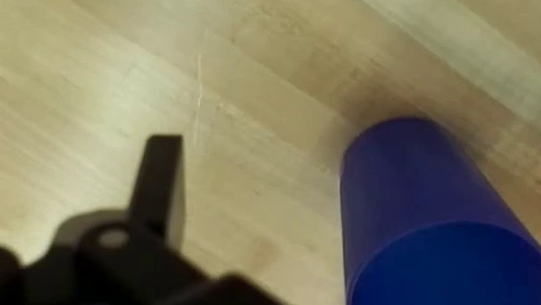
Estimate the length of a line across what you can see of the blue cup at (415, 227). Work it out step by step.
True size ≈ 7.2 cm
Edges: (341, 230), (522, 223)
Size in the image = sqrt((522 - 341)^2 + (230 - 223)^2) = 181 px
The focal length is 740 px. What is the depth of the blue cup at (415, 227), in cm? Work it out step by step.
Depth = focal length * true size / size in the image = 740 * 7.2 / 181 = 29.4 cm
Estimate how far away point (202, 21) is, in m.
0.343
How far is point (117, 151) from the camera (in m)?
0.371
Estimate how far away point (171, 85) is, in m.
0.357
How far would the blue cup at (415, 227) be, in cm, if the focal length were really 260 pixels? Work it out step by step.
Depth = focal length * true size / size in the image = 260 * 7.2 / 181 = 10.3 cm
